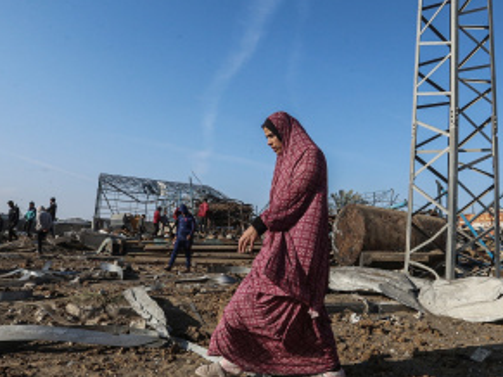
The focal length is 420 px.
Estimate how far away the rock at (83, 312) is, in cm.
423.0
